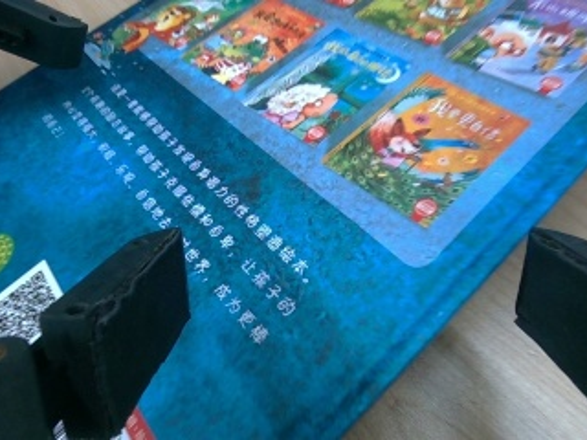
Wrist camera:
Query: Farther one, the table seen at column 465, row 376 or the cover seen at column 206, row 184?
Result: the cover
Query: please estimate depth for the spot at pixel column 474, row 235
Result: ~11.4 centimetres
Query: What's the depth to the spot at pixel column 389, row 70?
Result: ~15.7 centimetres
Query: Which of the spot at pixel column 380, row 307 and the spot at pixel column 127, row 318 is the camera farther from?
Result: the spot at pixel column 380, row 307
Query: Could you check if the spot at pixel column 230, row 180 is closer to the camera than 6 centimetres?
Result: no
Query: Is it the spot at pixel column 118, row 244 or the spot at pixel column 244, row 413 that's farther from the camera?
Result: the spot at pixel column 118, row 244
